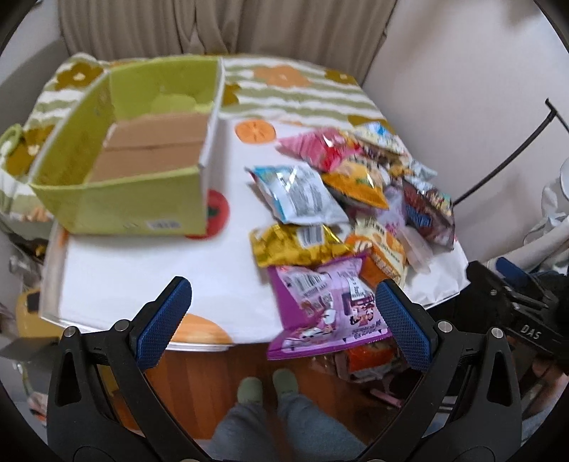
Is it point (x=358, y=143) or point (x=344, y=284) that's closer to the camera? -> Pretty sure it's point (x=344, y=284).
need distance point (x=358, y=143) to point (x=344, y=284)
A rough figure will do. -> About 29 centimeters.
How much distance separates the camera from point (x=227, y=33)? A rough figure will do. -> Maybe 93 centimeters.
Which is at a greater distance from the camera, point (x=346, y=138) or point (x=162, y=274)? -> That's point (x=346, y=138).
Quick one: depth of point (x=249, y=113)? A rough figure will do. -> Maybe 71 centimeters.
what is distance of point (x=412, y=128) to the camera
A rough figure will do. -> That's 91 centimeters.
